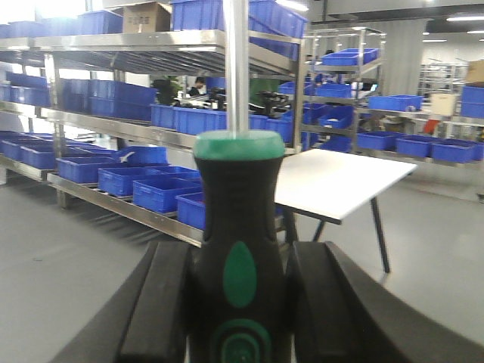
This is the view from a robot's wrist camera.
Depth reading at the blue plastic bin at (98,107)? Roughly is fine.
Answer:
approximately 303cm
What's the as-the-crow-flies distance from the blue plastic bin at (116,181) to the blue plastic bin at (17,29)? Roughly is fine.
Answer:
approximately 149cm
